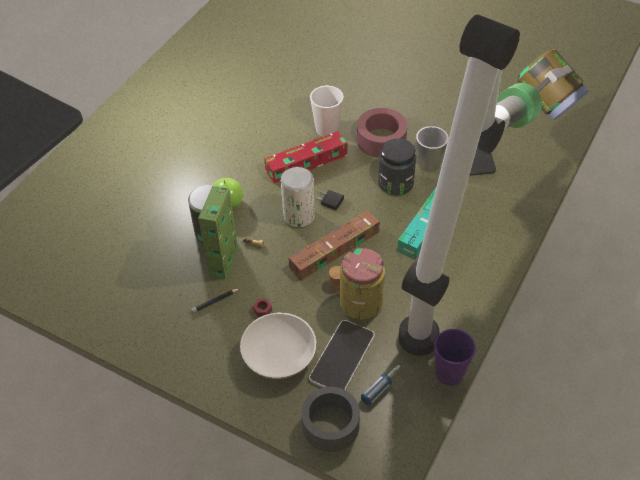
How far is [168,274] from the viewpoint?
1743 millimetres

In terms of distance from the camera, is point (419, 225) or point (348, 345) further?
point (419, 225)

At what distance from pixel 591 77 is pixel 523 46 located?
0.629 ft

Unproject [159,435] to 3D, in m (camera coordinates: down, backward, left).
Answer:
(0.551, -2.425, 0.452)

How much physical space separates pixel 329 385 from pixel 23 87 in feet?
5.36

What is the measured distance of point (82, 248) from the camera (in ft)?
5.87

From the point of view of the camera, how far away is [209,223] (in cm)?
160.3

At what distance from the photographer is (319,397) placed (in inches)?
59.57

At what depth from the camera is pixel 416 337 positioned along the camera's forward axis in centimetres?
159.1

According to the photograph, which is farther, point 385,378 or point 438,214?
point 385,378

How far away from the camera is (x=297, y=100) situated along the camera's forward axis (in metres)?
2.07

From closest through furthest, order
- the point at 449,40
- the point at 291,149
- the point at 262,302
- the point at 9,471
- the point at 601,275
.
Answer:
the point at 262,302 → the point at 291,149 → the point at 449,40 → the point at 9,471 → the point at 601,275

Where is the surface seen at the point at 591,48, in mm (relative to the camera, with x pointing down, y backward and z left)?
(-483, -2172, -685)

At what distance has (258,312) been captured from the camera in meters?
1.66

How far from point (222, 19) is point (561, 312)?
4.421ft

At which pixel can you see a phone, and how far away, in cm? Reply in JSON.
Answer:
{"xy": [342, 356], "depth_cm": 160.5}

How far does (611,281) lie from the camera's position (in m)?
2.74

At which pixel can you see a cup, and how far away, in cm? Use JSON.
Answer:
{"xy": [453, 351], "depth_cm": 157.5}

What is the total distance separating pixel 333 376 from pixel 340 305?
0.524 ft
